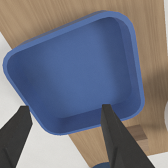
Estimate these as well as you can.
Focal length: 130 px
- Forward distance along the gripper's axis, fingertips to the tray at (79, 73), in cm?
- 10.3 centimeters
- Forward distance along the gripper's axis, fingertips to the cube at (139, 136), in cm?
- 8.4 centimeters
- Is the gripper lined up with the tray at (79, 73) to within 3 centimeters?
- yes
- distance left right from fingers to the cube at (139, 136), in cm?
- right: 12.3 centimeters
